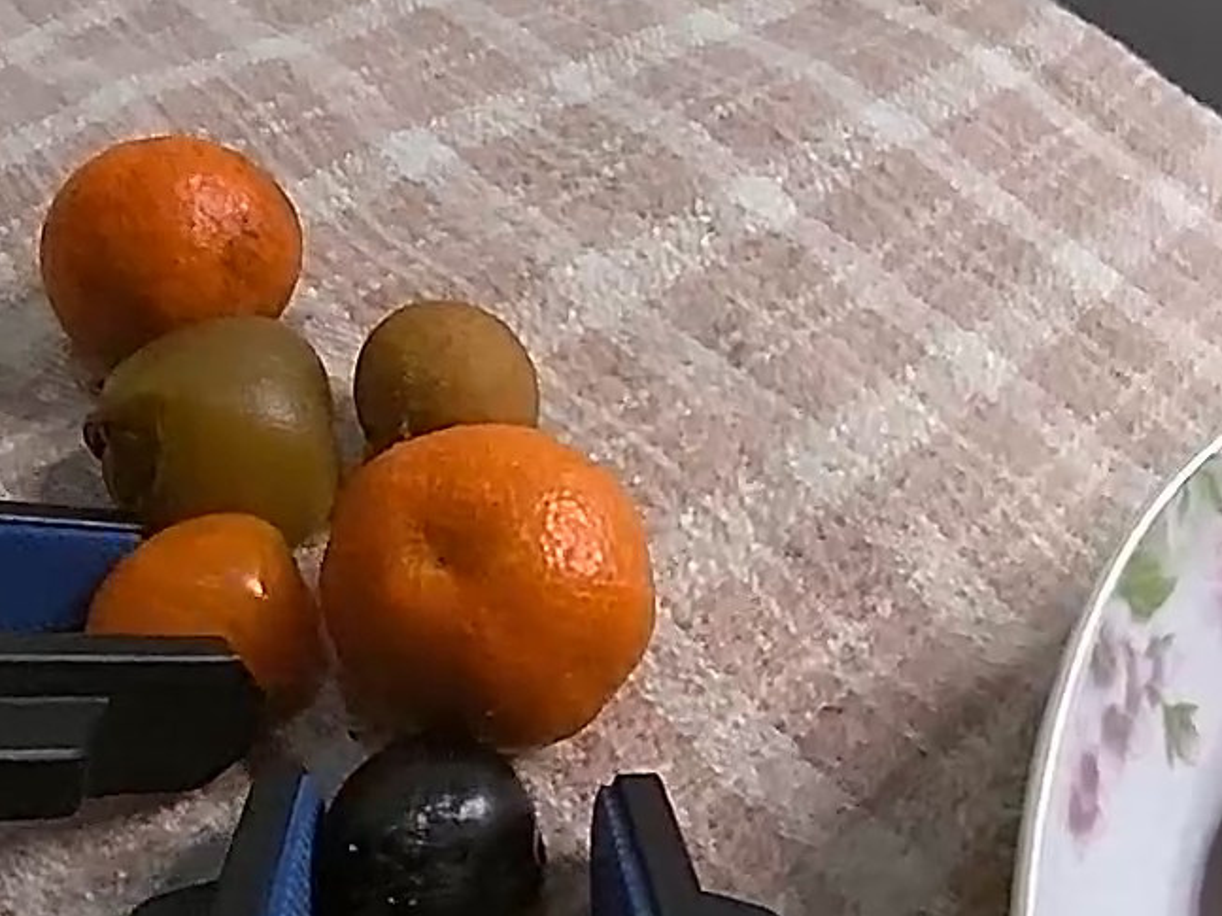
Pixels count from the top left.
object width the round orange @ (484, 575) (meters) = 0.036
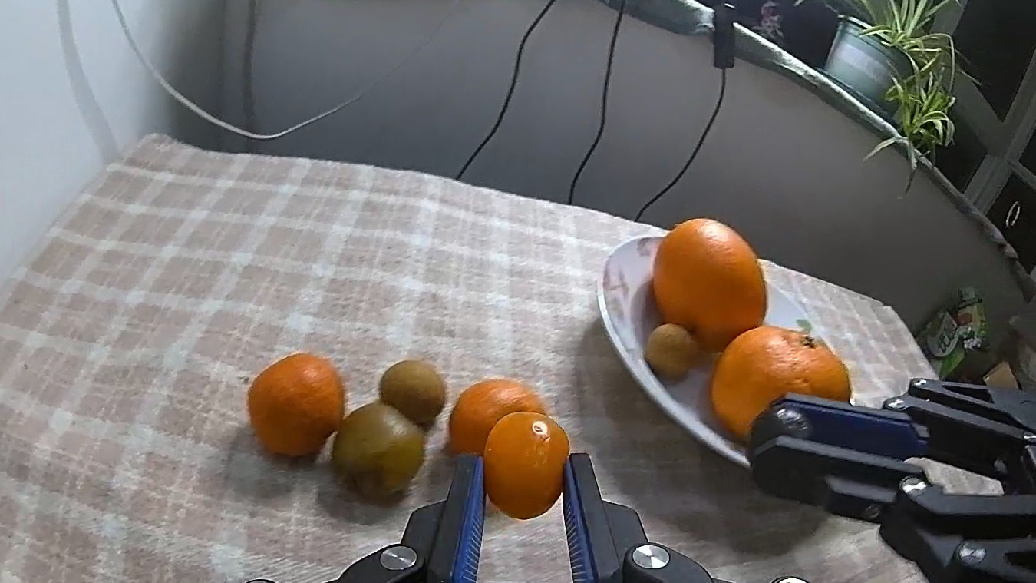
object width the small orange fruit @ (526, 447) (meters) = 0.021
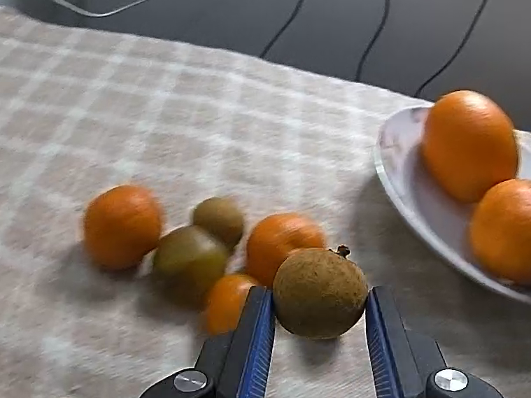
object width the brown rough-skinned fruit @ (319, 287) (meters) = 0.026
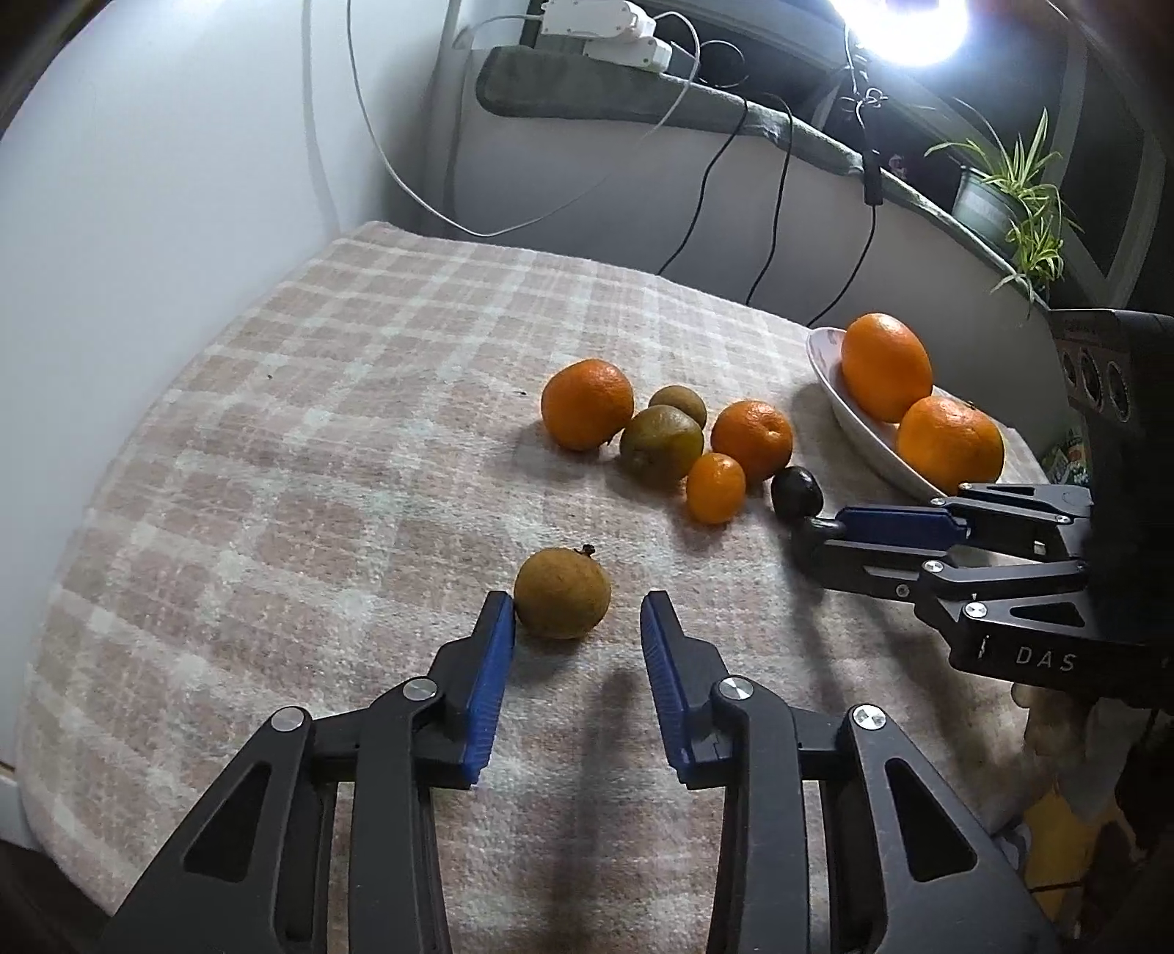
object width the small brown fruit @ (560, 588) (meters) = 0.027
